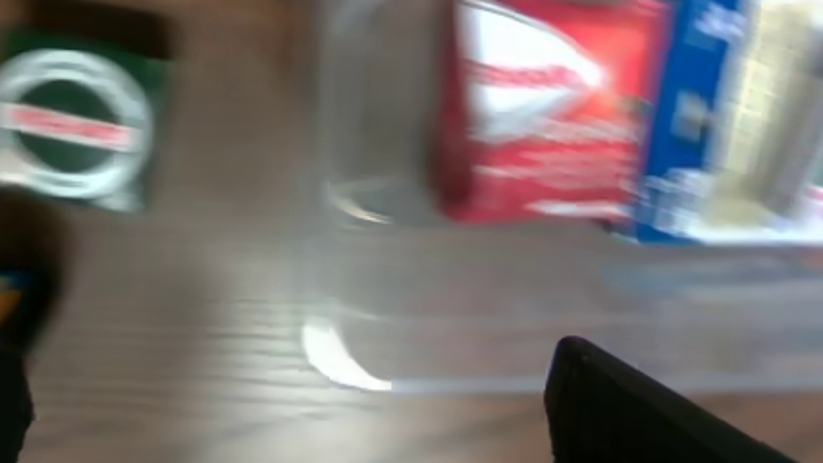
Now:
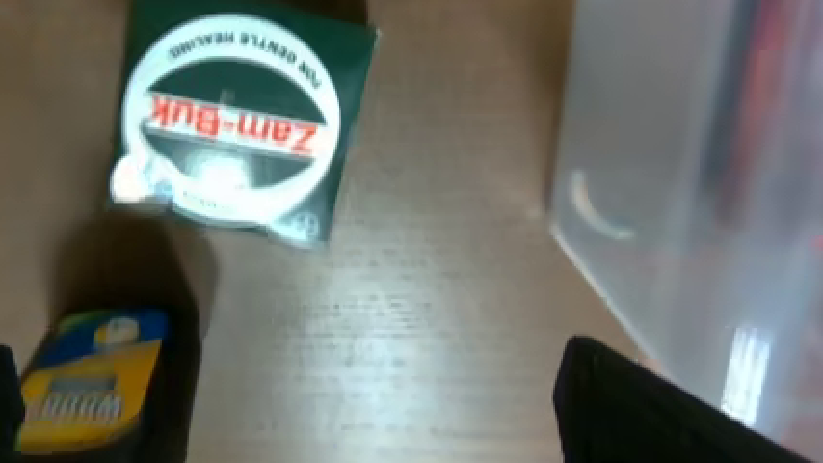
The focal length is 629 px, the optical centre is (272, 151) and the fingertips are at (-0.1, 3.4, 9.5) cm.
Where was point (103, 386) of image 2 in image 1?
out of view
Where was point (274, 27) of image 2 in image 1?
[99, 61]
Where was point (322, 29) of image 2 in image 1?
[136, 62]
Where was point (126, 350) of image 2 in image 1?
out of view
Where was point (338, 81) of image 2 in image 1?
[148, 99]
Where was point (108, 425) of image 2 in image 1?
out of view
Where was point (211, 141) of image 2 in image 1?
[56, 138]
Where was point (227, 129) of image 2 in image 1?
[67, 130]
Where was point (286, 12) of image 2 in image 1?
[107, 50]
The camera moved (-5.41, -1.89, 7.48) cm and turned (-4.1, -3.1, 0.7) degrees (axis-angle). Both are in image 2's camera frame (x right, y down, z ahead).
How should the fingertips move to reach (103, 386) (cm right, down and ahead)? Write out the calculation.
In image 1: out of view, so can't triangulate
Depth ≈ 16.4 cm
Right of the camera = (x − centre x) × depth / focal length = (103 − 272) × 16.4 / 629 = -4.4 cm
Down from the camera = (y − centre y) × depth / focal length = (386 − 151) × 16.4 / 629 = 6.1 cm
Offset = (right, down, depth) − fingertips = (-4.4, 6.1, 16.4) − (-0.1, 3.4, 9.5) = (-4.3, 2.7, 6.9) cm
If I closed now, would that point be between the fingertips? no
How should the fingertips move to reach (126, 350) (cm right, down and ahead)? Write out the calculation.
In image 1: out of view, so can't triangulate
Depth ≈ 17.9 cm
Right of the camera = (x − centre x) × depth / focal length = (126 − 272) × 17.9 / 629 = -4.2 cm
Down from the camera = (y − centre y) × depth / focal length = (350 − 151) × 17.9 / 629 = 5.7 cm
Offset = (right, down, depth) − fingertips = (-4.2, 5.7, 17.9) − (-0.1, 3.4, 9.5) = (-4.1, 2.3, 8.4) cm
If I closed now, would that point be between the fingertips? no
